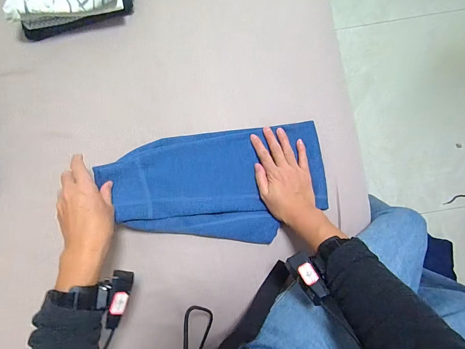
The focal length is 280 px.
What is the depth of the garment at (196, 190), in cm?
47.0
